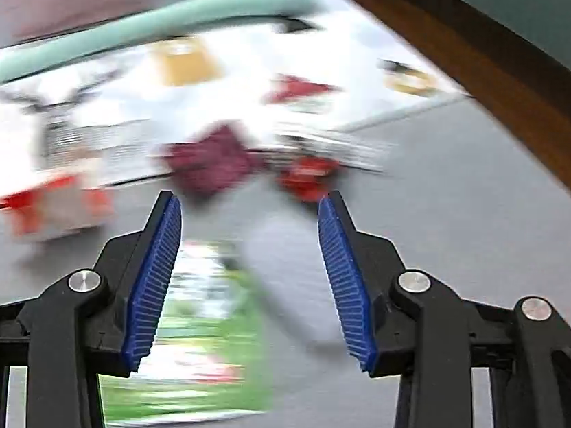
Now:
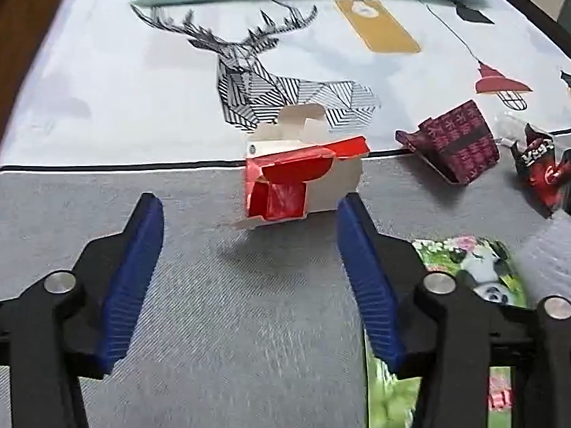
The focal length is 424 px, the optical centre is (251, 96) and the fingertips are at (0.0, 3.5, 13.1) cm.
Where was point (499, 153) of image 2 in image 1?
[255, 161]
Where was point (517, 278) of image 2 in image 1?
[245, 272]
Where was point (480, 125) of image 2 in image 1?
[227, 140]
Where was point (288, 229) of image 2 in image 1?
[69, 241]
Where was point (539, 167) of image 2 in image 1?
[296, 169]
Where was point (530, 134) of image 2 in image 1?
[292, 139]
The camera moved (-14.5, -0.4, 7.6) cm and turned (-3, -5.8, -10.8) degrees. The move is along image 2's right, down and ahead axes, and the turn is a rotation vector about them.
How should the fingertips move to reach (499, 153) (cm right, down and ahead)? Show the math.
In image 1: (255, 161)
Lens distortion: too large to triangulate
Depth by eye ≈ 26.9 cm
Right of the camera ≈ 18.0 cm
Down from the camera ≈ 4.2 cm
Offset = (right, down, depth) - fingertips = (18.0, 4.2, 26.9) - (0.0, 3.5, 13.1) = (18.0, 0.7, 13.8) cm
Would the fingertips close on that exact spot? no
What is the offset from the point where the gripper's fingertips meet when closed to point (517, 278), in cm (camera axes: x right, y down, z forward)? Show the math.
In image 1: (245, 272)
Lens distortion: too large to triangulate
Depth by eye ≈ 18.4 cm
Right of the camera ≈ 14.6 cm
Down from the camera ≈ 10.1 cm
Offset = (right, down, depth) - fingertips = (14.6, 10.1, 18.4) - (0.0, 3.5, 13.1) = (14.6, 6.6, 5.3) cm
Would the fingertips close on that exact spot? no
